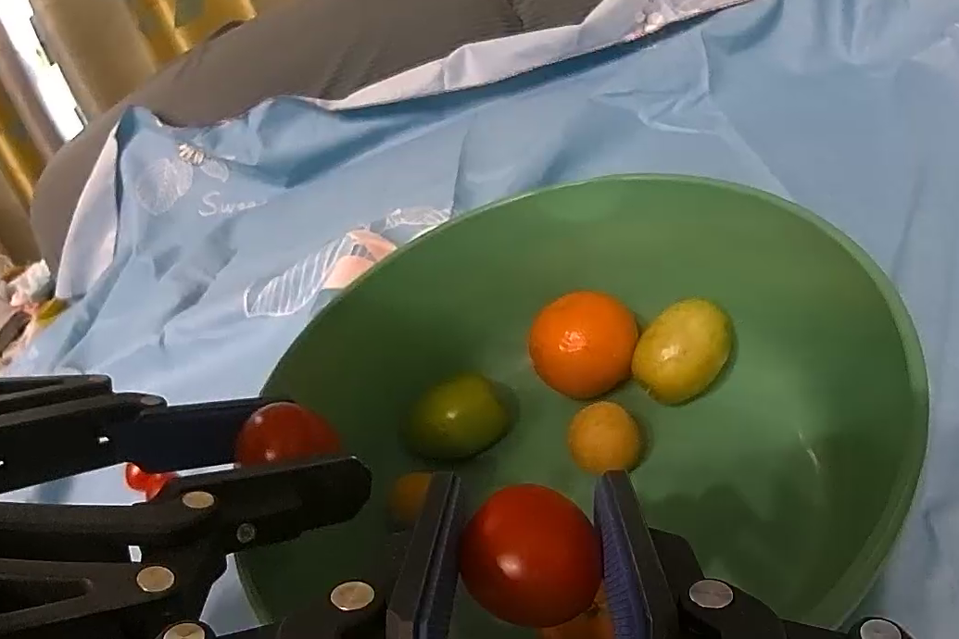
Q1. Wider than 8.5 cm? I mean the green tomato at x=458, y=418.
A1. Nope.

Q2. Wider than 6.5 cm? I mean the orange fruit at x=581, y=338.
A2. Nope.

